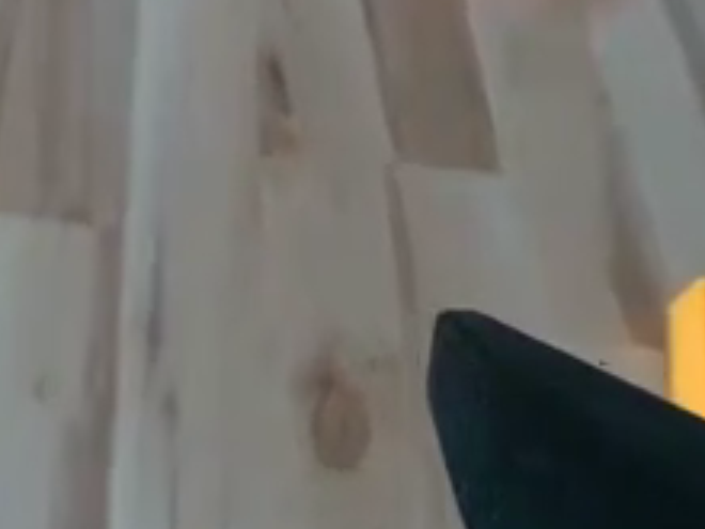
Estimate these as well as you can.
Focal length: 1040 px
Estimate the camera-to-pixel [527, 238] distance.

Around 377 mm

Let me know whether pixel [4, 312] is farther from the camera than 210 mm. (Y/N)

Y

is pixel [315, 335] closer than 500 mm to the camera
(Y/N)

Y

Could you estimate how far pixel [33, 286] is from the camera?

Around 306 mm

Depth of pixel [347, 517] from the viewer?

Around 301 mm

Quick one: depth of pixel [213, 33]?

Around 386 mm

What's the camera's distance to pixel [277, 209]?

Around 350 mm

